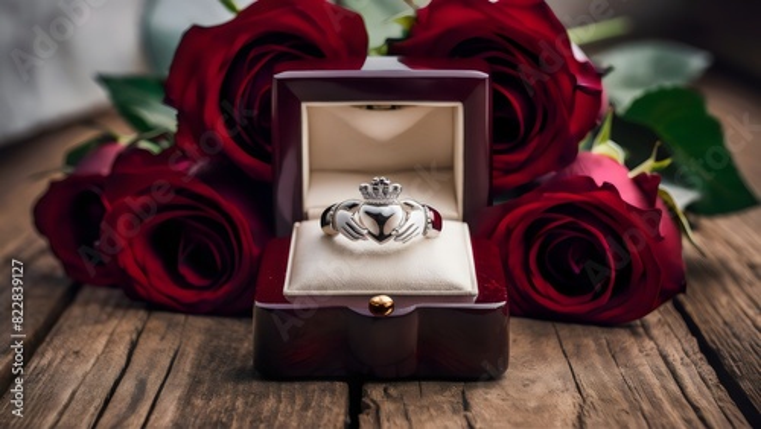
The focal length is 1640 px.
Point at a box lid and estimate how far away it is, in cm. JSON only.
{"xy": [381, 136], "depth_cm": 39.1}
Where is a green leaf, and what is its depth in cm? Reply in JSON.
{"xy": [649, 69], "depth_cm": 49.0}
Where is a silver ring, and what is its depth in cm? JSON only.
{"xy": [381, 216], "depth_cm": 35.6}
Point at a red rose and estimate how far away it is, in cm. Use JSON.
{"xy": [589, 245], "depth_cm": 37.9}
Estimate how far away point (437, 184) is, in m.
0.39
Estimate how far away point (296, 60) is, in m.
0.39
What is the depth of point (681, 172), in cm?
43.0
